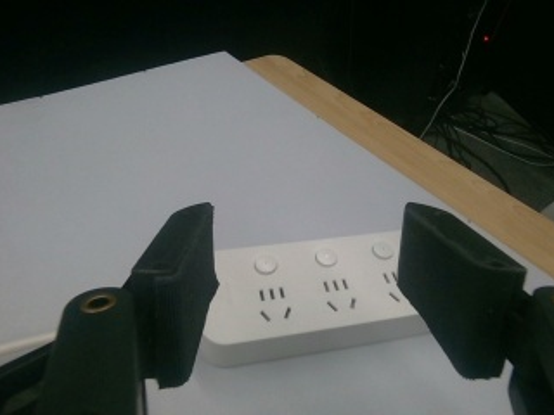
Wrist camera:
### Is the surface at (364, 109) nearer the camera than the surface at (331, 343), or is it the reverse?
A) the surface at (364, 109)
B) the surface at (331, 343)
B

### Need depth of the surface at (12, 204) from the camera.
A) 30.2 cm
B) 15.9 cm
A

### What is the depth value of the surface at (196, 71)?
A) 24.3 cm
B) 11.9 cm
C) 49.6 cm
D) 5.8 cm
C

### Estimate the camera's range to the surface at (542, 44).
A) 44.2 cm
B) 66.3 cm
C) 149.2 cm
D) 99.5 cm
C

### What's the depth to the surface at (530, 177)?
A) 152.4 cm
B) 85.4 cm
A

